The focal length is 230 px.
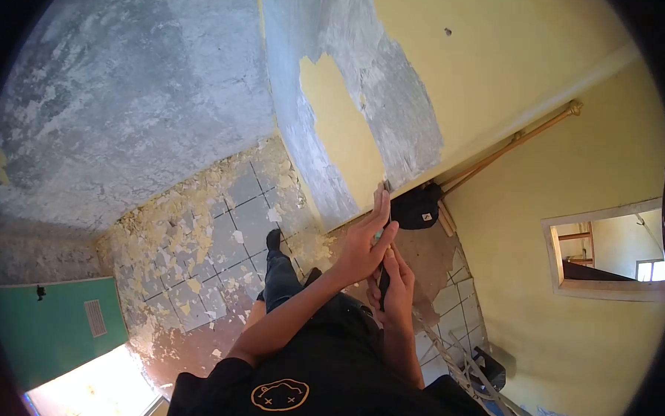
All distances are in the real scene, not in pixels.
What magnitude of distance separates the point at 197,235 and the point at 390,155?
1.556m

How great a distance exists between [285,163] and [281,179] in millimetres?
124

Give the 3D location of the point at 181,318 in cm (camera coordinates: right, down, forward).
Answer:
(-116.0, 83.3, 131.5)

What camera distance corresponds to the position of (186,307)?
1336 millimetres

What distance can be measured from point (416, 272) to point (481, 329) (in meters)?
0.924

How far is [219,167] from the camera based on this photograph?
1.496 meters

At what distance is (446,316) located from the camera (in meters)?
1.476

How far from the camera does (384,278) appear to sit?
338 mm

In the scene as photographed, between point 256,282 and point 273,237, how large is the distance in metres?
0.329

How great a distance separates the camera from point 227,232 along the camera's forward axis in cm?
144.8

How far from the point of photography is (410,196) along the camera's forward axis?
4.735ft

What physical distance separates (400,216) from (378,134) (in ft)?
3.991

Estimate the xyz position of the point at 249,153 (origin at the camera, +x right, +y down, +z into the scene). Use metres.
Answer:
(-0.603, -0.402, 1.552)

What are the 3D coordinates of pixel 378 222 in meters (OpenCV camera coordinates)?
(0.069, 0.022, 0.340)

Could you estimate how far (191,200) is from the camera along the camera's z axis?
145.2 cm

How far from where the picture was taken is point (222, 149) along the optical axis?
1.389 m

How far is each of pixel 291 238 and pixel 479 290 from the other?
3.769 metres

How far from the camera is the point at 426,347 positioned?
146.0 cm
